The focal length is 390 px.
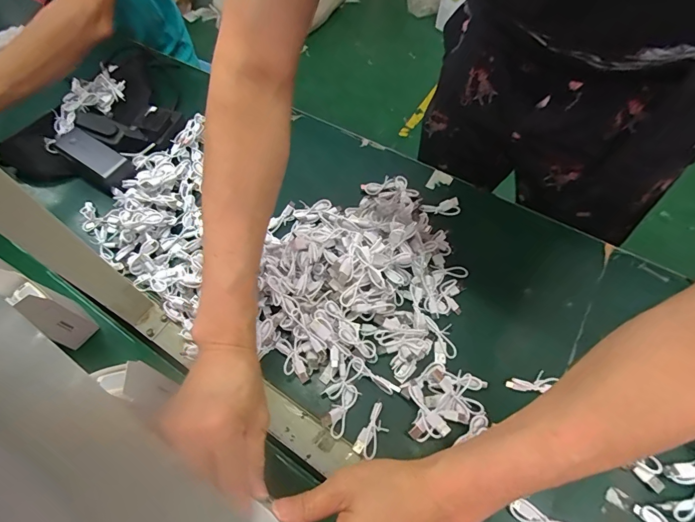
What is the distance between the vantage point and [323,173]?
0.662 m

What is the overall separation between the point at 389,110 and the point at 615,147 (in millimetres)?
1694

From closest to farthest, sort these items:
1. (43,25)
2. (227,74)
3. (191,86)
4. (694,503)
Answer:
(227,74) → (694,503) → (43,25) → (191,86)

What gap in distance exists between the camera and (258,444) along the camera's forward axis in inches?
13.26

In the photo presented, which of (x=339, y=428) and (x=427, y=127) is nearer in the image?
(x=339, y=428)

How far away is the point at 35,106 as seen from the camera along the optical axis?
687 millimetres

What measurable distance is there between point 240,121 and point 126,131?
0.411 meters

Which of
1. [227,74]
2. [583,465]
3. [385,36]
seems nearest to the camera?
[583,465]

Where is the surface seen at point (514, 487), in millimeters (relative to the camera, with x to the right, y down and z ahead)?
(120, 164, 299)

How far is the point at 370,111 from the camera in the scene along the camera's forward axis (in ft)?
6.836

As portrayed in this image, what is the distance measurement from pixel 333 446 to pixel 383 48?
82.99 inches

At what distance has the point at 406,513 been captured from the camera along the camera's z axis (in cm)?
29.9

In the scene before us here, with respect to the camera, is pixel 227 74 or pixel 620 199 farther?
pixel 620 199

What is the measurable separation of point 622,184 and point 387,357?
40.2cm

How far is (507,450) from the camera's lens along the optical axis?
0.975 feet

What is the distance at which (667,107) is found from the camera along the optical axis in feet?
1.621

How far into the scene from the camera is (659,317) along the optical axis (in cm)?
29.4

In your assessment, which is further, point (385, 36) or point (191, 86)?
point (385, 36)

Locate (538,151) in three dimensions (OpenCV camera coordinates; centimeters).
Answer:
(27.6, -16.0, 60.7)

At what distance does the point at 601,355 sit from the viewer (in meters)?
0.306

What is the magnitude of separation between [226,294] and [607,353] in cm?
30.3

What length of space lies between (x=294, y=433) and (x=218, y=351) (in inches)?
6.20

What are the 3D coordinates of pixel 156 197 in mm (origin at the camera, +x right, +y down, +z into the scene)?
(-283, -93, 560)
